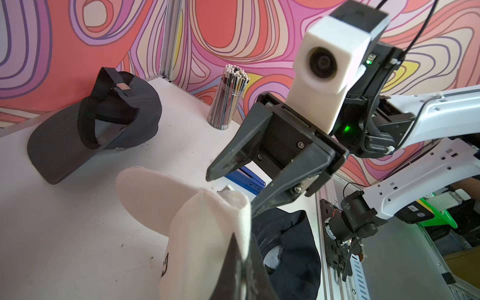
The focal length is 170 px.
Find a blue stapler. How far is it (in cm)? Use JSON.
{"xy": [244, 177], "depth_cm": 45.9}
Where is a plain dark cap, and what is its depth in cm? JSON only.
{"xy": [114, 120], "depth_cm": 41.7}
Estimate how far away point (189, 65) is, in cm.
69.0
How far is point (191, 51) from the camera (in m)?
0.659
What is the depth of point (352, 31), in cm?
9.6
